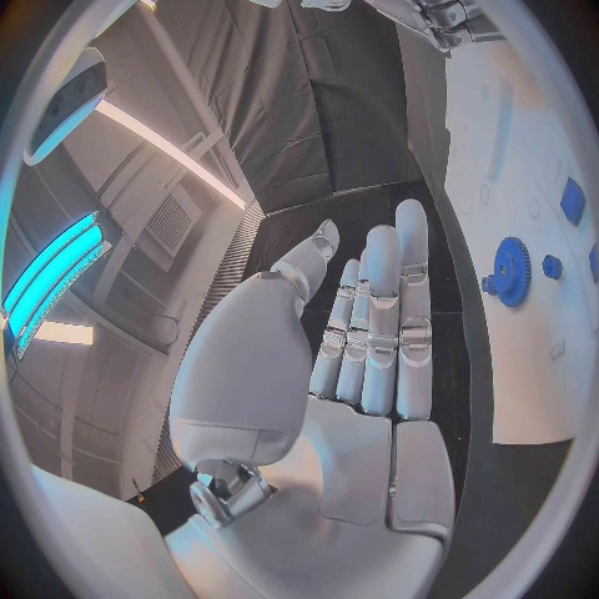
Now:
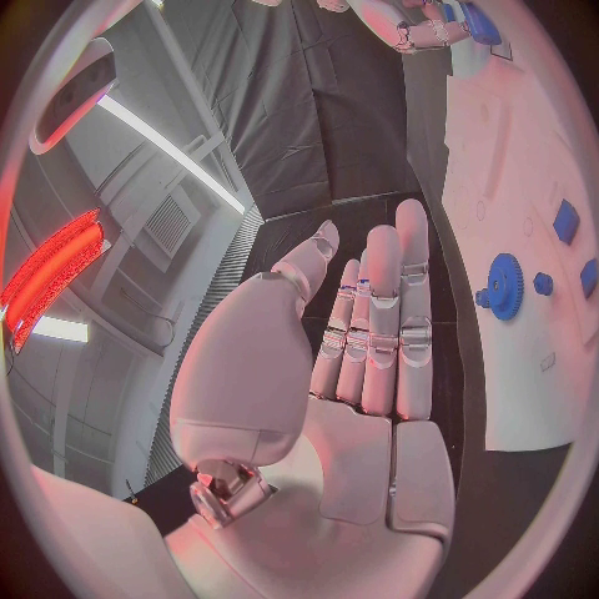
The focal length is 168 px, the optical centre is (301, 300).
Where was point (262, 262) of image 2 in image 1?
[264, 257]
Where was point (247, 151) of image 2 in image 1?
[246, 146]
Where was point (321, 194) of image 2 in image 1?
[322, 185]
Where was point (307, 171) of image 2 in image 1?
[307, 163]
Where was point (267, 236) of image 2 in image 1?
[269, 231]
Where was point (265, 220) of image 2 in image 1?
[266, 214]
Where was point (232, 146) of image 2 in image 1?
[231, 142]
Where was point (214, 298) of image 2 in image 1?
[217, 295]
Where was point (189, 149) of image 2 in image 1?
[187, 147]
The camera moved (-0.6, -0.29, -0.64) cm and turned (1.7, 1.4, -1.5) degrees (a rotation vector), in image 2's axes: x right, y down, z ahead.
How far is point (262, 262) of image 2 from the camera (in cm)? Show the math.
Match in image 1: (264, 257)
Lens distortion: too large to triangulate
Depth by eye ≈ 114.3 cm
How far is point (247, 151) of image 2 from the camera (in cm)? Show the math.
Match in image 1: (246, 146)
Lens distortion: too large to triangulate
Depth by eye ≈ 101.7 cm
